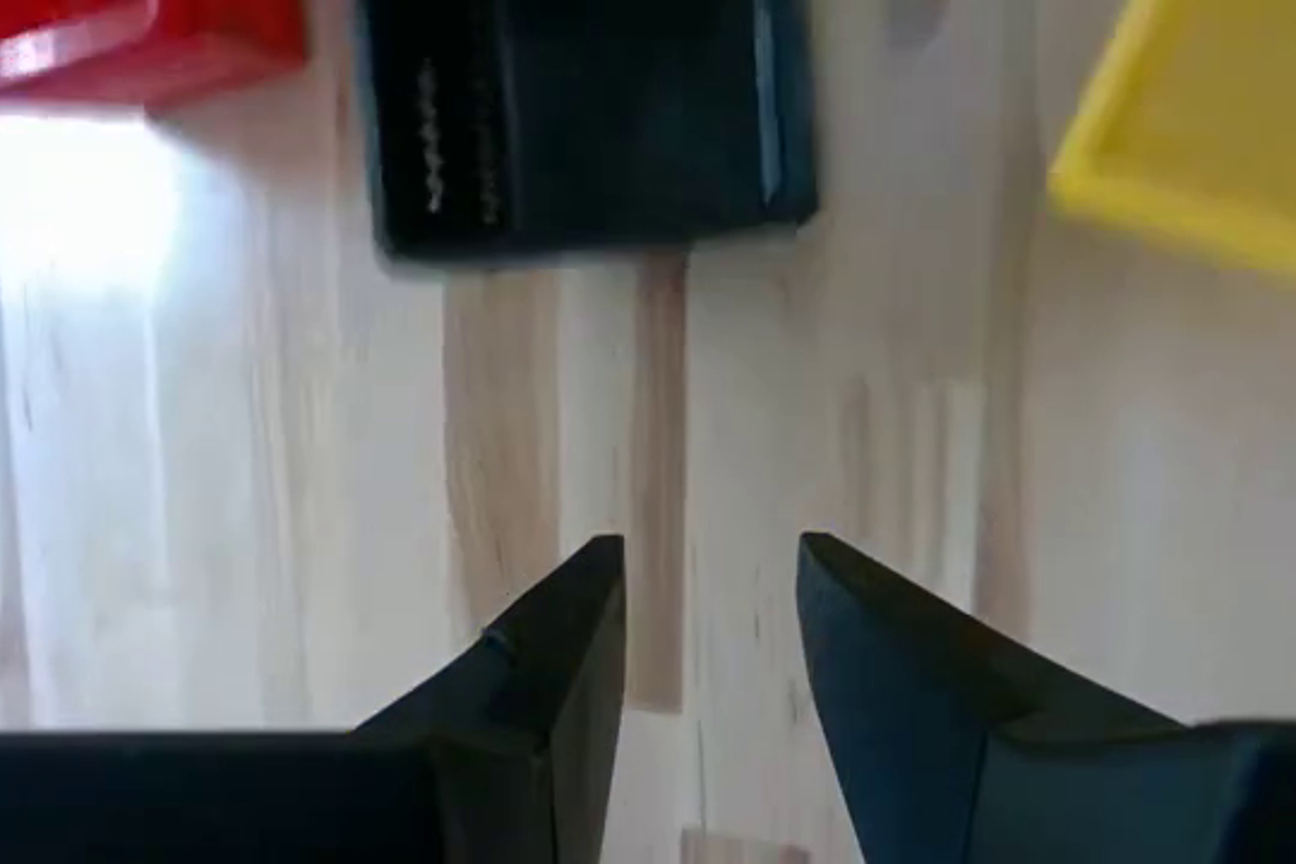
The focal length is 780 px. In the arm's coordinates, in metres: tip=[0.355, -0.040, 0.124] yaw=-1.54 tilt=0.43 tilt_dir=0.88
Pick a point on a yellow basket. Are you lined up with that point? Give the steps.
Yellow basket: at (1237, 145)
Spot straight below the gripper: (830, 469)
Gap right in the image ≈ 0.104 m
Gap up in the image ≈ 0.089 m
Image right, in the arm's axes = (cos(yaw), sin(yaw)) = (cos(-1.54), sin(-1.54)) = (0.031, -1.000)
Image up, in the arm's axes = (-sin(yaw), cos(yaw)) = (1.000, 0.031)
Move = gap right × image right + gap up × image up = 0.104 × (0.031, -1.000) + 0.089 × (1.000, 0.031) = (0.092, -0.101) m
Target = tip + move = (0.355, -0.040) + (0.092, -0.101) = (0.447, -0.141) m
Distance to move = √(0.092² + (-0.101)²) = 0.137 m
Lined up (within 0.02 m)? 0.137 ≥ 0.02, so no
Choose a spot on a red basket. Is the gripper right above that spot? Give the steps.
Red basket: at (106, 51)
Spot straight below the gripper: (830, 469)
Gap right in the image ≈ -0.214 m
Gap up in the image ≈ 0.131 m
Image right, in the arm's axes = (cos(yaw), sin(yaw)) = (cos(-1.54), sin(-1.54)) = (0.031, -1.000)
Image up, in the arm's axes = (-sin(yaw), cos(yaw)) = (1.000, 0.031)
Move = gap right × image right + gap up × image up = -0.214 × (0.031, -1.000) + 0.131 × (1.000, 0.031) = (0.124, 0.218) m
Target = tip + move = (0.355, -0.040) + (0.124, 0.218) = (0.479, 0.178) m
Distance to move = √(0.124² + 0.218²) = 0.251 m
Lined up (within 0.02 m)? 0.251 ≥ 0.02, so no
